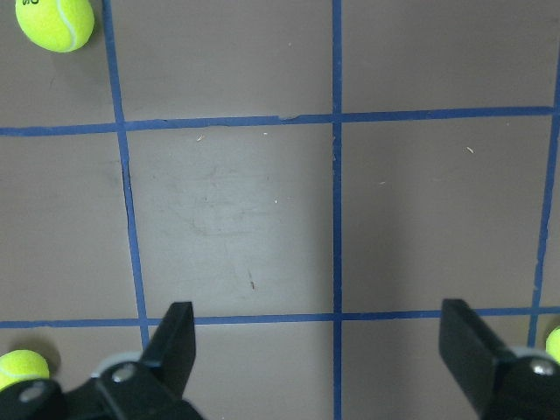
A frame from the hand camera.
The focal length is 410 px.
Give me the range from the camera to the point at (x=184, y=51).
Options: 43.3 centimeters | 66.6 centimeters
43.3 centimeters
what's the real distance the point at (x=283, y=185) to the point at (x=45, y=36)
Options: 106.1 centimeters | 27.3 centimeters | 53.8 centimeters
27.3 centimeters
For this image, is the camera closer to the point at (x=341, y=220) or not, when compared with the point at (x=45, y=36)?
Options: Yes | No
No
So how far away from us is the point at (x=103, y=334) in this picture?
Options: 50.9 centimeters | 108.4 centimeters
50.9 centimeters
I'm wondering how far the point at (x=467, y=182) is from the point at (x=341, y=220).
Options: 25.4 centimeters | 14.8 centimeters
14.8 centimeters
depth from camera for the point at (x=283, y=185)
Options: 91.8 centimeters | 181.3 centimeters | 46.5 centimeters
46.5 centimeters
From this vantage point, how far off is the point at (x=467, y=182)?
Options: 46.2 centimeters | 28.0 centimeters | 76.5 centimeters
46.2 centimeters
camera to the point at (x=467, y=94) distance pls
Options: 68.2 centimeters | 105.5 centimeters | 44.1 centimeters
44.1 centimeters
